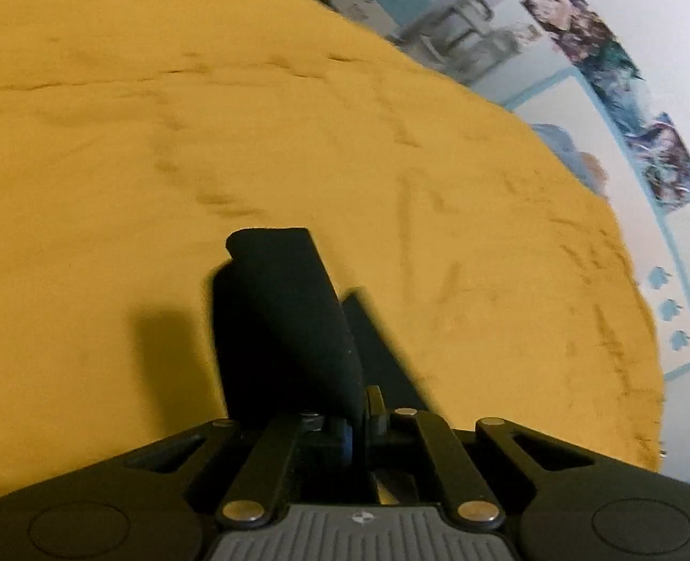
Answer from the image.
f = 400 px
The spot at pixel (573, 114) is at a depth of 158 centimetres.
Checking the spot at pixel (543, 43) against the spot at pixel (666, 137), the farther from the camera turns out to be the spot at pixel (543, 43).
The distance from the camera to the spot at pixel (635, 204) comes out to 152 centimetres.
distance from the spot at pixel (508, 90) to the spot at pixel (666, 137) is roughly 85 centimetres
The z-distance from the camera to the spot at pixel (377, 3) is 153 centimetres.
